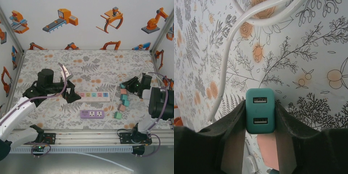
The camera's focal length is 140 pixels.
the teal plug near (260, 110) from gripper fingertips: 2.6 centimeters
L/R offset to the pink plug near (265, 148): 0.5 centimeters right
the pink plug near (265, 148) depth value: 15.3 centimeters
